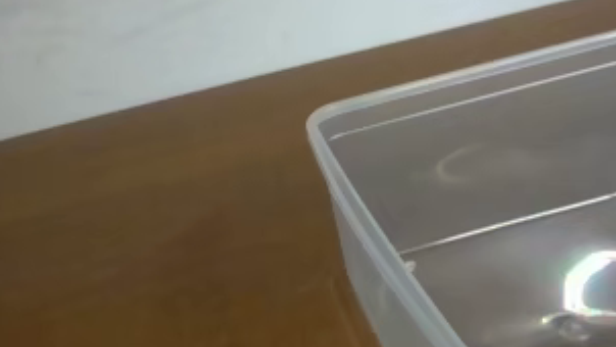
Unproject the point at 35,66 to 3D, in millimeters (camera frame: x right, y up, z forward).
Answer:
(-243, 95, 567)

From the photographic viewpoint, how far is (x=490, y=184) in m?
0.373

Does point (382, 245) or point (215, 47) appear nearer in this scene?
point (382, 245)

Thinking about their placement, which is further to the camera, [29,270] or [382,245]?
[29,270]

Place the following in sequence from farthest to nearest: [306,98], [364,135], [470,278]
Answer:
[306,98], [470,278], [364,135]

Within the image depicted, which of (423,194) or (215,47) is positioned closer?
(423,194)

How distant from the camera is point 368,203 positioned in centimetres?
35.7

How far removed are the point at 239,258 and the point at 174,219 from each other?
68 millimetres

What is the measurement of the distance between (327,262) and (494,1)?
0.393m

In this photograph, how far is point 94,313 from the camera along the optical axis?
0.370 m

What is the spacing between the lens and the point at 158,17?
580 mm

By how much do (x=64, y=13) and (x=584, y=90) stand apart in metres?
0.415

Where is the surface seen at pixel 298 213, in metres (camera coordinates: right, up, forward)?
(-0.007, -0.026, 0.432)

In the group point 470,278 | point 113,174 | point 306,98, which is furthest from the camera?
point 306,98

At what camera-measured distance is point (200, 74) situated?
0.615m

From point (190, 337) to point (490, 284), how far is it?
0.159 meters

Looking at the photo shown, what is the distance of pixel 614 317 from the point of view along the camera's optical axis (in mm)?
328

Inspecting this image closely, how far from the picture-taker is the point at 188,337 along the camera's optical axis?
0.346m

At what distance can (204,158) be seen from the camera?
509 mm

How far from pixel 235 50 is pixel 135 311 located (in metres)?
0.314

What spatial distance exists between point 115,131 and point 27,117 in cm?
9.0

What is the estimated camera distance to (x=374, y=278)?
27.5 centimetres

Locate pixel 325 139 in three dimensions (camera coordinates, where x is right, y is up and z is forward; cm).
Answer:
(0.7, 1.6, 32.5)
